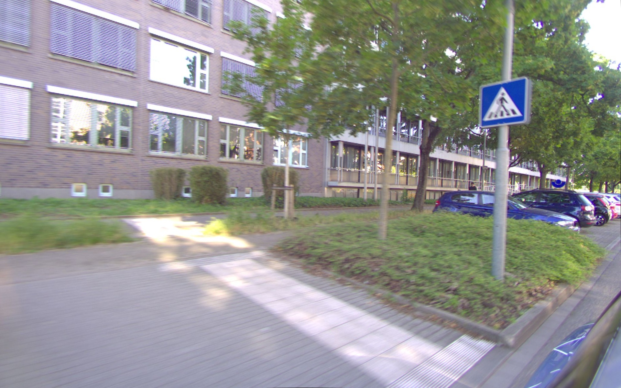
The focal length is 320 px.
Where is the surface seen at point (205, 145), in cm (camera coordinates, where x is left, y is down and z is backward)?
(556, -237, -1776)

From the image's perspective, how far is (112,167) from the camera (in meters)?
14.7

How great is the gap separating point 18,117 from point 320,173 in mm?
16545

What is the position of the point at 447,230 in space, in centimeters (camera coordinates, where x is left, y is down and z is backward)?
(-307, 84, -698)

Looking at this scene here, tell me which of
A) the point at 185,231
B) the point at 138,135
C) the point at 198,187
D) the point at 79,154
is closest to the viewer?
the point at 185,231

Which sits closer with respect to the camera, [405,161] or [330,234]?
[330,234]

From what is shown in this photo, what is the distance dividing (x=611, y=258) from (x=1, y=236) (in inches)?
508

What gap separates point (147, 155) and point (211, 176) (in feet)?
17.0

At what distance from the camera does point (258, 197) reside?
17585 millimetres

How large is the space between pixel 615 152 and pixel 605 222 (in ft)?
42.4

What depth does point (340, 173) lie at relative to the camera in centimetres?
2339

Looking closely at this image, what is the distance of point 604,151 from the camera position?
2397cm

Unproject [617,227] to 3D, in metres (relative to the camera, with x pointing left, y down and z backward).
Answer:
(-13.74, 1.58, -14.16)

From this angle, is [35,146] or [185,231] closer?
[185,231]

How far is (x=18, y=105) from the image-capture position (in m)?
12.5

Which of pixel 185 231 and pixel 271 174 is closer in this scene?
pixel 185 231

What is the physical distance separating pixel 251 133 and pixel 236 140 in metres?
1.18

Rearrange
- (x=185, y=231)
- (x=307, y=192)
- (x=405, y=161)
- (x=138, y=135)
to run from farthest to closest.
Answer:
(x=405, y=161), (x=307, y=192), (x=138, y=135), (x=185, y=231)

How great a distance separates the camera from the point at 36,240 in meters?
5.72

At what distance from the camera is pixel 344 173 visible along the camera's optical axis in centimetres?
2565

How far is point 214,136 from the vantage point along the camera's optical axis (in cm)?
1796

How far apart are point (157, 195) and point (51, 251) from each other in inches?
357

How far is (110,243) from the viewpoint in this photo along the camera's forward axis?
20.5 feet
